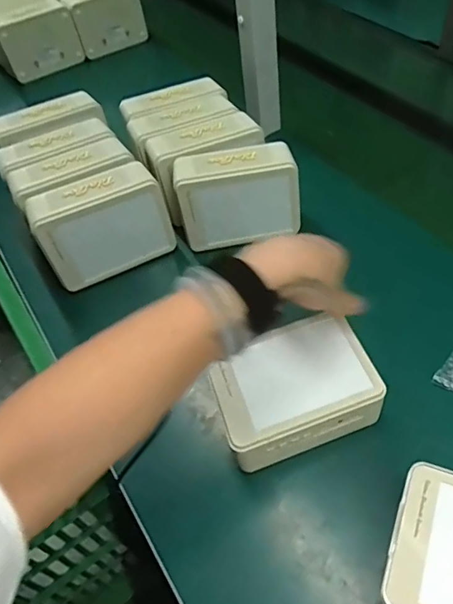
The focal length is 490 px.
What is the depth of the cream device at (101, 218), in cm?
56.7
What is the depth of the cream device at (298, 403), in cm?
44.6
